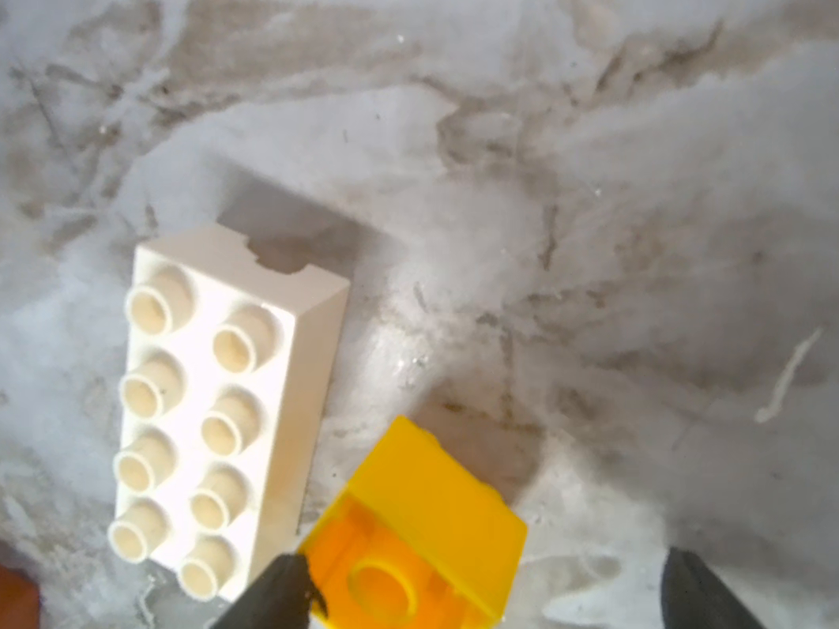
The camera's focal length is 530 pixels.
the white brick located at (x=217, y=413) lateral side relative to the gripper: left
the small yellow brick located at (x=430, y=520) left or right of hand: left
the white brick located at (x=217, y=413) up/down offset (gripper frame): up by 2.8 cm
